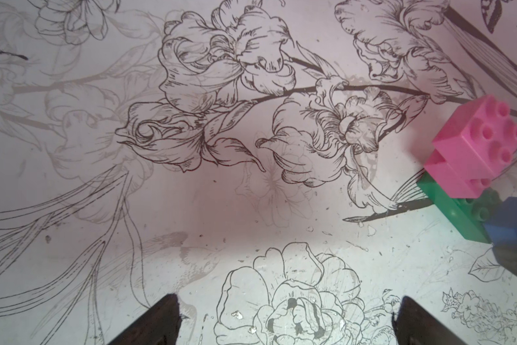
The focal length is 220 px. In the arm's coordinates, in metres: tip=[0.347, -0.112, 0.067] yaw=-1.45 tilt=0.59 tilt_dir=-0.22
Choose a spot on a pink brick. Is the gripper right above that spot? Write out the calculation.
Pink brick: at (479, 139)
Spot straight below the gripper: (271, 270)
Error right in the image ~ 0.102 m
Error up in the image ~ 0.074 m
Image right, in the arm's axes = (cos(yaw), sin(yaw)) = (cos(-1.45), sin(-1.45)) = (0.121, -0.993)
Image up, in the arm's axes = (-sin(yaw), cos(yaw)) = (0.993, 0.121)
Move = error right * image right + error up * image up = 0.102 * (0.121, -0.993) + 0.074 * (0.993, 0.121) = (0.086, -0.092) m
Goal = tip + move = (0.347, -0.112) + (0.086, -0.092) = (0.433, -0.204) m
Length of the move = sqrt(0.086**2 + (-0.092)**2) = 0.126 m
Lined up (within 0.02 m)? 0.126 >= 0.02, so no
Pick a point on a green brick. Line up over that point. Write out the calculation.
Green brick: at (466, 213)
Spot straight below the gripper: (271, 270)
Error right in the image ~ 0.137 m
Error up in the image ~ 0.036 m
Image right, in the arm's axes = (cos(yaw), sin(yaw)) = (cos(-1.45), sin(-1.45)) = (0.121, -0.993)
Image up, in the arm's axes = (-sin(yaw), cos(yaw)) = (0.993, 0.121)
Move = error right * image right + error up * image up = 0.137 * (0.121, -0.993) + 0.036 * (0.993, 0.121) = (0.052, -0.132) m
Goal = tip + move = (0.347, -0.112) + (0.052, -0.132) = (0.399, -0.244) m
Length of the move = sqrt(0.052**2 + (-0.132)**2) = 0.142 m
Lined up to begin with (within 0.02 m)? 0.142 >= 0.02, so no
